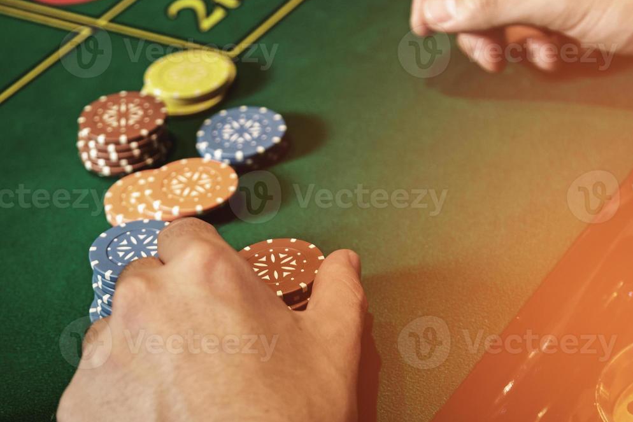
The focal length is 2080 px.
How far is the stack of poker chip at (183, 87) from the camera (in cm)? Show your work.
Endpoints: (143, 78), (235, 78)
True size ~ 4.0 cm
Size in the image = 235 - 143 = 92 px
Distance = focal length * true size / size in the image = 2080 * 4.0 / 92 = 90.4 cm
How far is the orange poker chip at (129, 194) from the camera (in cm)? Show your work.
Endpoints: (155, 169), (111, 226)
True size ~ 2.9 cm
Size in the image = sqrt((155 - 111)**2 + (226 - 169)**2) = 72 px
Distance = focal length * true size / size in the image = 2080 * 2.9 / 72 = 83.8 cm
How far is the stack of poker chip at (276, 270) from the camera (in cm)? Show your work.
Endpoints: (244, 248), (304, 308)
True size ~ 3.2 cm
Size in the image = sqrt((304 - 244)**2 + (308 - 248)**2) = 85 px
Distance = focal length * true size / size in the image = 2080 * 3.2 / 85 = 78.3 cm
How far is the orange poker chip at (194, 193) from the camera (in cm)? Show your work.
Endpoints: (150, 195), (238, 180)
True size ~ 3.6 cm
Size in the image = sqrt((238 - 150)**2 + (195 - 180)**2) = 89 px
Distance = focal length * true size / size in the image = 2080 * 3.6 / 89 = 84.1 cm
